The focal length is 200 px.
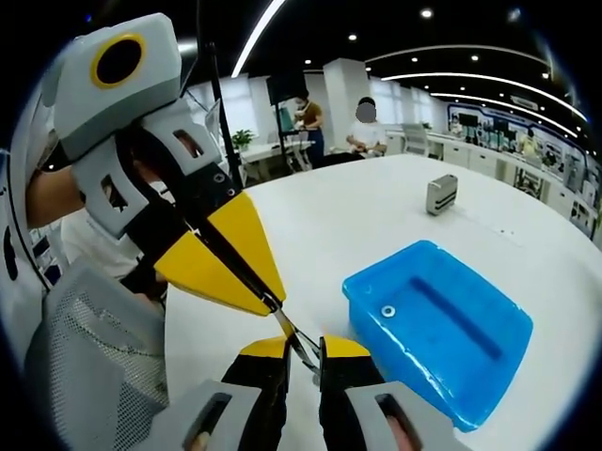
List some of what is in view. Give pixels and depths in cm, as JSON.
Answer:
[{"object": "tweezers", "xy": [289, 330], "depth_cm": 8.9}]

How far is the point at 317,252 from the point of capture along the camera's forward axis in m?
0.30

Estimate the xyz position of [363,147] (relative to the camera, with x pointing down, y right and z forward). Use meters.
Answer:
(-0.984, 0.636, 1.901)

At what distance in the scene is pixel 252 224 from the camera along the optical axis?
0.256 feet

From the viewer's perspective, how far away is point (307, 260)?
28.9 centimetres

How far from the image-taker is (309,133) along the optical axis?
7.238 feet

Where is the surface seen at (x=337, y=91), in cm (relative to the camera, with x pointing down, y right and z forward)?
(-292.7, 65.6, 310.9)

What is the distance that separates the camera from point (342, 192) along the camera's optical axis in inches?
19.95

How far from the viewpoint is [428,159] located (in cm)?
80.7

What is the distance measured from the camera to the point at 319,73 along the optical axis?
3.51m

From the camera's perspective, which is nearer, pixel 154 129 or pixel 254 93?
pixel 154 129

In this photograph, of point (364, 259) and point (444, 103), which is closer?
point (364, 259)

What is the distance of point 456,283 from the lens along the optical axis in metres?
0.16

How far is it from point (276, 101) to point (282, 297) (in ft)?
6.68

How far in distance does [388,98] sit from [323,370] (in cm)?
590.9

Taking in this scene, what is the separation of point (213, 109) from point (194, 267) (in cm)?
83.4

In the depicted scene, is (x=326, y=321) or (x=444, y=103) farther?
(x=444, y=103)

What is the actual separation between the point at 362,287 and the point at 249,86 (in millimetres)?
4787
